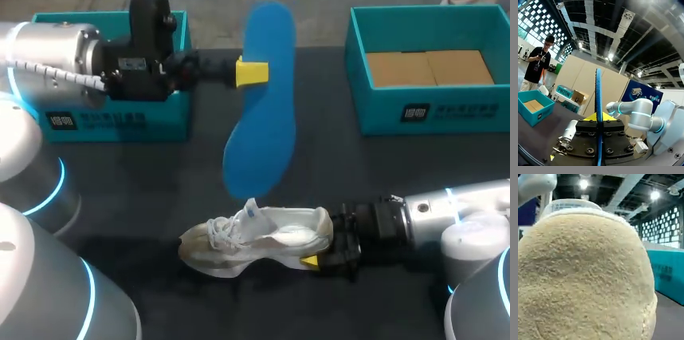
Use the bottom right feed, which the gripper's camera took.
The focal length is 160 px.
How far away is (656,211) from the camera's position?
23.665ft

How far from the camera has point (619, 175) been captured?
5.158m

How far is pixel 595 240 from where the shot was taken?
0.192ft

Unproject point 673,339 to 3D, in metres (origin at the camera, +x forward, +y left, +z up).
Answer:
(0.199, -0.115, -0.112)

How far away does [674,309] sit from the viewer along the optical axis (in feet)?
1.118

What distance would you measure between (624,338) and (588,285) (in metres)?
0.023

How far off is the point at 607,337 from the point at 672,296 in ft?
1.452

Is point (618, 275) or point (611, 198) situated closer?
point (618, 275)

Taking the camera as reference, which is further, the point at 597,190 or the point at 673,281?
the point at 597,190

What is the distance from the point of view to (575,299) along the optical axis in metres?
0.052

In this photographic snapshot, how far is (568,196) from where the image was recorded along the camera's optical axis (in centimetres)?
674.7

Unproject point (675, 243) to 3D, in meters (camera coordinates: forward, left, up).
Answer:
(6.460, -3.224, 0.762)

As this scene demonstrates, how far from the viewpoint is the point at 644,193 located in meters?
6.369

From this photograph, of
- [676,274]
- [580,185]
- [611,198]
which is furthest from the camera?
[611,198]

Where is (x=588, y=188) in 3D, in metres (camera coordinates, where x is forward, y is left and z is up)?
(6.377, 0.419, 2.979)

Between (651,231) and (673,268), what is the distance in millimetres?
7407

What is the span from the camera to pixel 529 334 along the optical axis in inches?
1.80

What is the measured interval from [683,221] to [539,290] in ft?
23.875

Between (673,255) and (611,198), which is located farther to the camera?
(611,198)

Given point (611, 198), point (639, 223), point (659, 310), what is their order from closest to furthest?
point (659, 310) < point (611, 198) < point (639, 223)

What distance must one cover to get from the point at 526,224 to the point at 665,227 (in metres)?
6.436

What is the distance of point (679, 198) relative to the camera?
6044 millimetres
